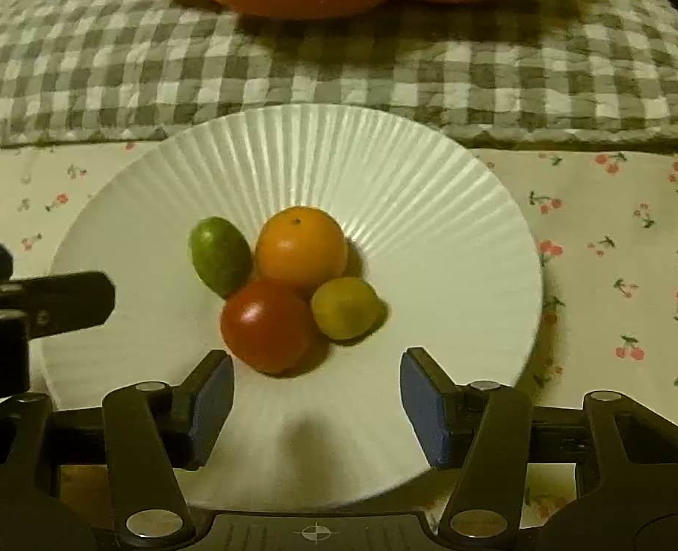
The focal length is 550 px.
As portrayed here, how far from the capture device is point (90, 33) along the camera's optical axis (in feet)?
1.181

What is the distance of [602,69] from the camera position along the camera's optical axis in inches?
11.66

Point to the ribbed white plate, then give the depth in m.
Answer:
(436,192), 0.257 m

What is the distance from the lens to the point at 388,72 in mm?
316

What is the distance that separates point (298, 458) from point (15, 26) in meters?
0.437

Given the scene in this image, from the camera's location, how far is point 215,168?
28.1cm

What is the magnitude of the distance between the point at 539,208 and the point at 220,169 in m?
0.169

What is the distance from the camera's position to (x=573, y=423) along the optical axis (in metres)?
0.088

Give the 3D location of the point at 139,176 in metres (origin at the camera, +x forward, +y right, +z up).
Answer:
(0.270, -0.103, 0.050)

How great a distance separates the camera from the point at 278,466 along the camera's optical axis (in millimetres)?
182

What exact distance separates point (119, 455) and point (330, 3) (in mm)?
287

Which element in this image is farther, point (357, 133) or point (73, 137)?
point (73, 137)

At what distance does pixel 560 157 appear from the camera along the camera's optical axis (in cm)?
28.5

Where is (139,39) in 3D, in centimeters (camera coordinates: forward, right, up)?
(35.0, -14.2, 16.6)

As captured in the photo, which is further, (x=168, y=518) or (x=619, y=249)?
(x=619, y=249)

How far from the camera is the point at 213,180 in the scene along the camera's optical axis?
0.280 meters

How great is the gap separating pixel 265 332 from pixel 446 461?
13.2 centimetres
